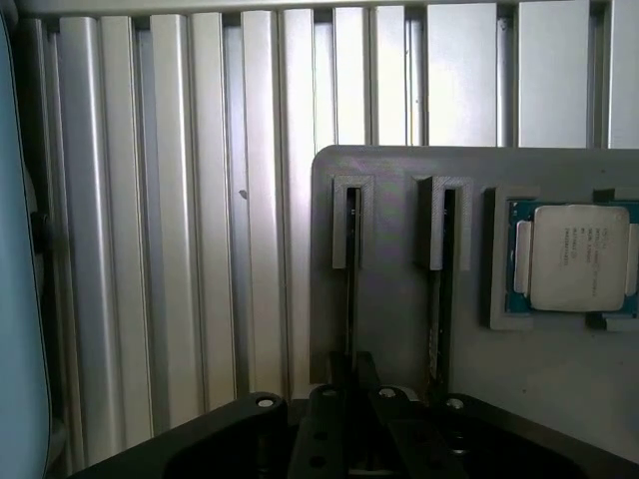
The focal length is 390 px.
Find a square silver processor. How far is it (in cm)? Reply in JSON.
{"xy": [577, 256], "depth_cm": 15.2}
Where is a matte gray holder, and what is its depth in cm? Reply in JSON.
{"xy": [399, 329], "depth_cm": 16.9}
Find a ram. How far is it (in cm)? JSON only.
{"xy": [352, 289], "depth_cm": 15.7}
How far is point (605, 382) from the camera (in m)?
0.17
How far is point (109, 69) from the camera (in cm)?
17.5
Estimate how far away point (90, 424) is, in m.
0.18
